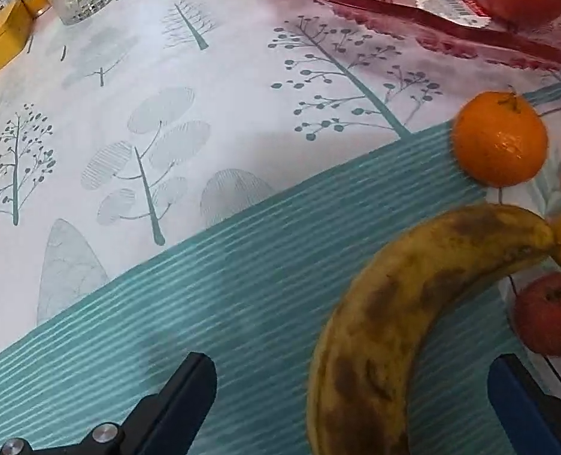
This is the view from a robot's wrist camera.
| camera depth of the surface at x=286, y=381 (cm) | 13.3 |
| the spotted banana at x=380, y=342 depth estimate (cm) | 10.5 |
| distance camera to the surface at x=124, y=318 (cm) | 15.6 |
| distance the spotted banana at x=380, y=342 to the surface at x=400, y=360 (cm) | 0.9 |
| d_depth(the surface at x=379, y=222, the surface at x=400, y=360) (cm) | 5.0 |
